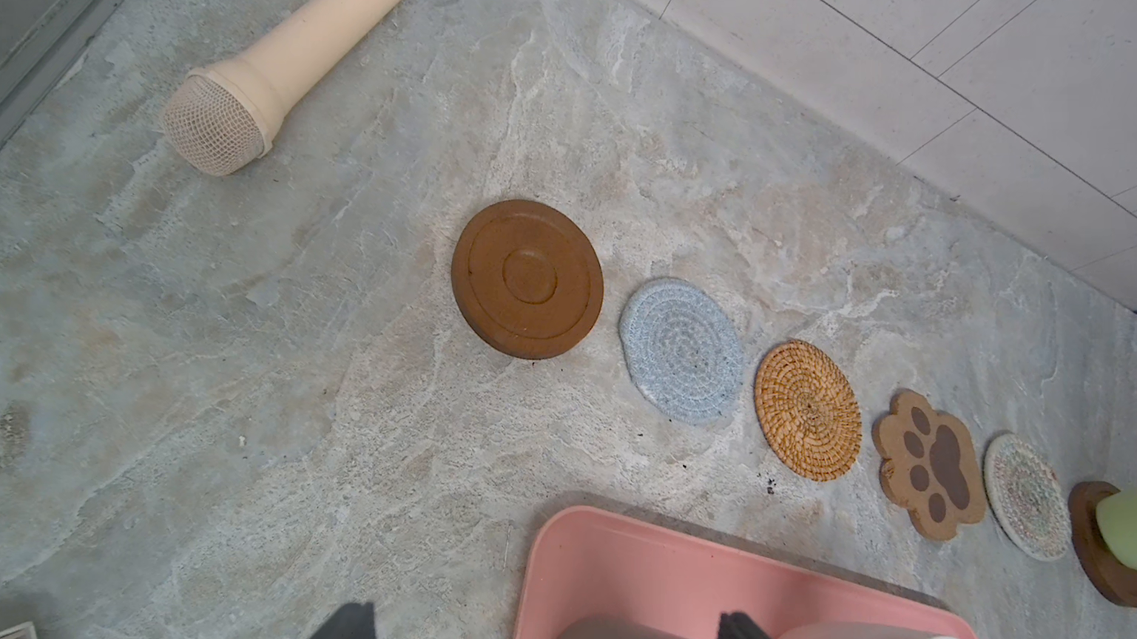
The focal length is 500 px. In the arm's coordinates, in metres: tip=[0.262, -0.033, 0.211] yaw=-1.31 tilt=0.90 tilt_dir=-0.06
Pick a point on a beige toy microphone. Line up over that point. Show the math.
Beige toy microphone: pixel (298, 55)
Spot straight below the gripper: (416, 567)
Gap right in the image ≈ -0.099 m
Gap up in the image ≈ 0.272 m
Image right, in the arm's axes = (cos(yaw), sin(yaw)) = (cos(-1.31), sin(-1.31)) = (0.258, -0.966)
Image up, in the arm's axes = (-sin(yaw), cos(yaw)) = (0.966, 0.258)
Move = gap right * image right + gap up * image up = -0.099 * (0.258, -0.966) + 0.272 * (0.966, 0.258) = (0.237, 0.166) m
Target = tip + move = (0.262, -0.033) + (0.237, 0.166) = (0.499, 0.133) m
Length of the move = sqrt(0.237^2 + 0.166^2) = 0.289 m
Lined up to begin with (within 0.02 m)? 0.289 >= 0.02, so no
